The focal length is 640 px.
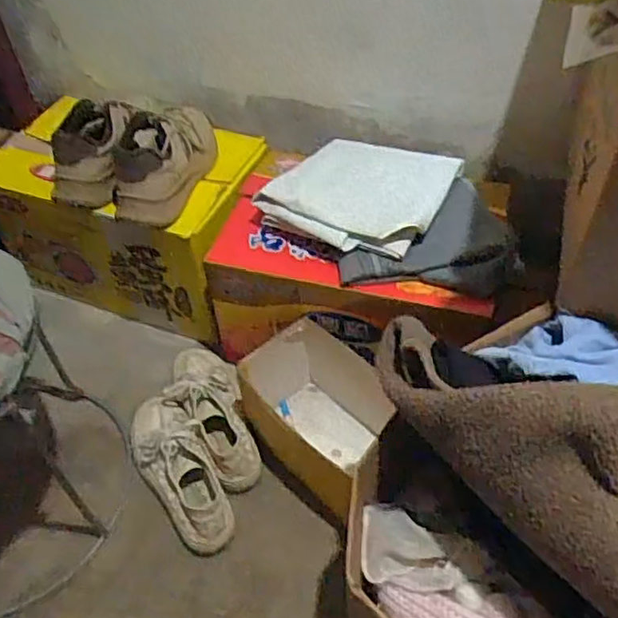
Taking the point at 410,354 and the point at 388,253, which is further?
the point at 388,253

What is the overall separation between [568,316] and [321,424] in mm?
409

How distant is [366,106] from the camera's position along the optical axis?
3.311 ft

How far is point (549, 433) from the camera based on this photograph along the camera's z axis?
419mm

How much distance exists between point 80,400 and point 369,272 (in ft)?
1.667

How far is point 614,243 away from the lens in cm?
59.9

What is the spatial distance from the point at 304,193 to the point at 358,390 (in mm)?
286

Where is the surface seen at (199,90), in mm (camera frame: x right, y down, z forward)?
(-187, -373, 1087)

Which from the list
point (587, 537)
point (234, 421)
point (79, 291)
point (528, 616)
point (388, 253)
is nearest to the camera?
point (587, 537)

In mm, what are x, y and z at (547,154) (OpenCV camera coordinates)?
(378, -245, 1010)

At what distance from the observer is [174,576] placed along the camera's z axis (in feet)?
2.590

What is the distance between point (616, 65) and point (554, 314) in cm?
27.2

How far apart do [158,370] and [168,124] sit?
38.2 cm

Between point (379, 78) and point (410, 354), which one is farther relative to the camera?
point (379, 78)

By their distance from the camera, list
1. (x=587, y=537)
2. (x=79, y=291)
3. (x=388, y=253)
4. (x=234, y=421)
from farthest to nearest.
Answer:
1. (x=79, y=291)
2. (x=234, y=421)
3. (x=388, y=253)
4. (x=587, y=537)

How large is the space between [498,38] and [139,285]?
649mm

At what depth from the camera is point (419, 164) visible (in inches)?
36.44

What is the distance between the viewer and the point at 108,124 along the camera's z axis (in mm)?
933

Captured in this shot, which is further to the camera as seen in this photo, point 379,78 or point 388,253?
point 379,78

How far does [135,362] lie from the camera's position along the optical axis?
3.406 ft

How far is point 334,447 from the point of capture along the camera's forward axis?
90.3 cm

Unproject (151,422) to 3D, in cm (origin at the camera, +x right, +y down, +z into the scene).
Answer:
(-22.2, 16.0, 89.9)

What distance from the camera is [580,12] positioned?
0.472m
